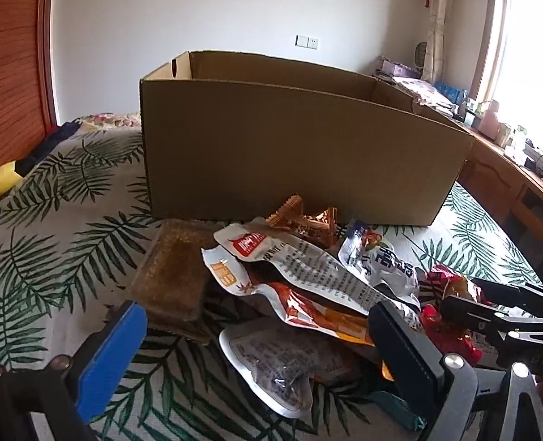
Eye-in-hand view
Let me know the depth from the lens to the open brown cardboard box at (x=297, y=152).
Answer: The depth is 20.3 cm.
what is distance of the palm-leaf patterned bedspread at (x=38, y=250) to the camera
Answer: I'd say 17.1 cm.
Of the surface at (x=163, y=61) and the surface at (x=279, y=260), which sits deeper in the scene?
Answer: The farther one is the surface at (x=163, y=61).
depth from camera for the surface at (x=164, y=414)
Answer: Its depth is about 11.0 cm.
